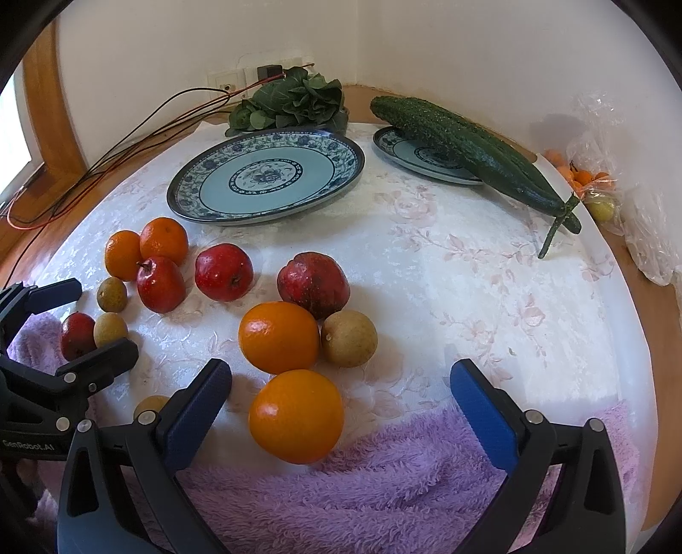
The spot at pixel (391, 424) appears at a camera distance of 9.9 cm.
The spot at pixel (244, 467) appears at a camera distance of 8.5 cm.
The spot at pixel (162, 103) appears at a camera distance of 37.0 cm.
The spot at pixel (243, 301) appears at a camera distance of 13.7 cm.
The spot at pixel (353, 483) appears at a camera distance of 8.1 cm.
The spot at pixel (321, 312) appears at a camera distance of 11.5 cm.
